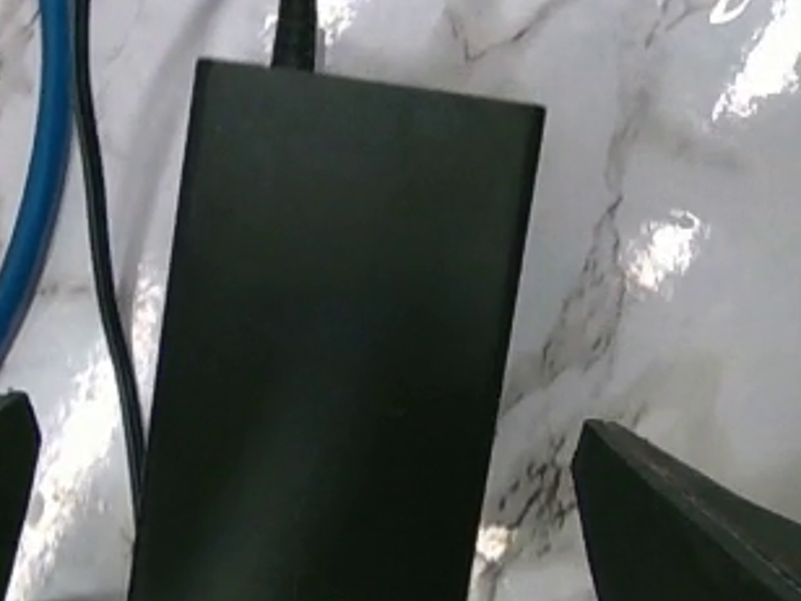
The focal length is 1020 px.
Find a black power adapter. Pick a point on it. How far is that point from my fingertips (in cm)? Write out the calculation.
Where the fingertips would meet: pixel (288, 443), depth: about 14.9 cm
Black power adapter: pixel (352, 225), depth: about 16.4 cm
Forward = object depth - fingertip depth = 16.4 - 14.9 = 1.5 cm
Right of the fingertips: about 1.0 cm
Down from the fingertips: about -3.3 cm
Straight-line distance = sqrt(forward^2 + right^2 + down^2) = sqrt(1.5^2 + 1.0^2 + (-3.3)^2) = 3.8 cm
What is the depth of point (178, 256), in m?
0.166
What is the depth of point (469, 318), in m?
0.165
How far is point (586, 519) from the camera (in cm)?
13.8
